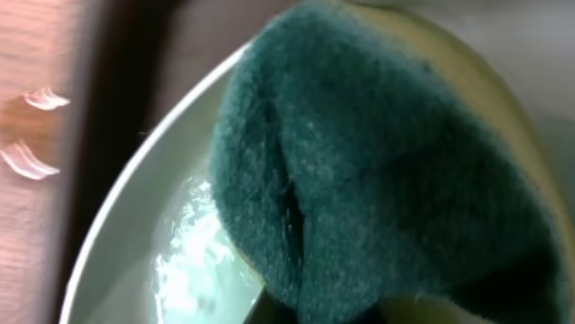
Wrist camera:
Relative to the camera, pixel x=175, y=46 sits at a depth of 3.8 in.
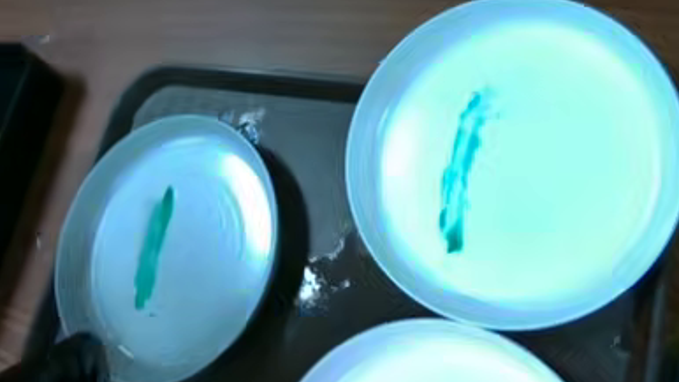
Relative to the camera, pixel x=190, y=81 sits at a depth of 17.8 in.
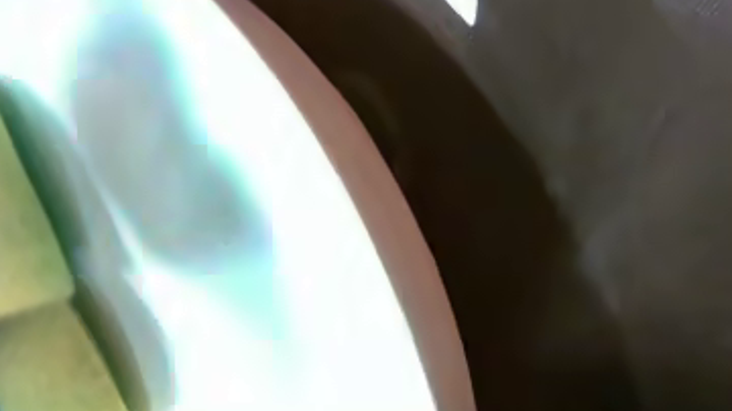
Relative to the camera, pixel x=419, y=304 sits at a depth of 3.7 in.
